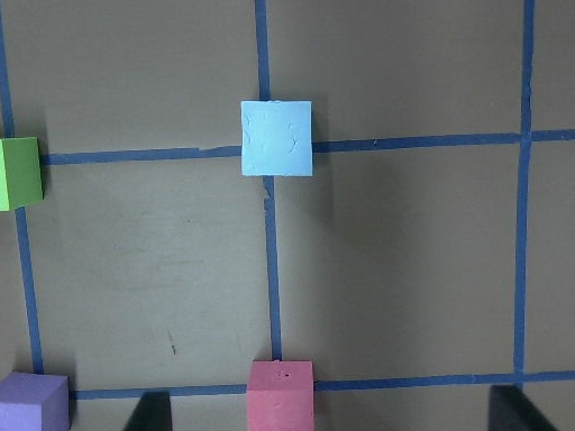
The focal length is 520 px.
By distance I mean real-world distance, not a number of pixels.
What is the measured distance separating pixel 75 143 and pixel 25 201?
71 millimetres

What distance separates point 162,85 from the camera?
19.00 inches

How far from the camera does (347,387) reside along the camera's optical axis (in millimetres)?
529

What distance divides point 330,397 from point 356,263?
143 mm

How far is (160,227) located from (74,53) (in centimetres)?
17.9

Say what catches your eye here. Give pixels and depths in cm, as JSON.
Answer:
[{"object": "pink cube", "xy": [281, 405], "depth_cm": 47.9}]

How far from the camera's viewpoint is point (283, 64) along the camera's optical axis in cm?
47.8

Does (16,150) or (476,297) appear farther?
(476,297)

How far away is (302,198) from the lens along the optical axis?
498 millimetres

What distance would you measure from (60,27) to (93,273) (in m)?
0.234

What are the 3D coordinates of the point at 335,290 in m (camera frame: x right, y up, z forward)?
(0.047, -0.074, 0.512)

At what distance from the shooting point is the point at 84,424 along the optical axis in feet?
1.772

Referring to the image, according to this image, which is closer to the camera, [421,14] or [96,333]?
[421,14]

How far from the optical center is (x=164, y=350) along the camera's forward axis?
52.6 centimetres

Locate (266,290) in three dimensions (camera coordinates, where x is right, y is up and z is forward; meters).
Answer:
(-0.021, -0.074, 0.514)

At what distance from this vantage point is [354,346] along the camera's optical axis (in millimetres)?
521

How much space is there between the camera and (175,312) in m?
0.519
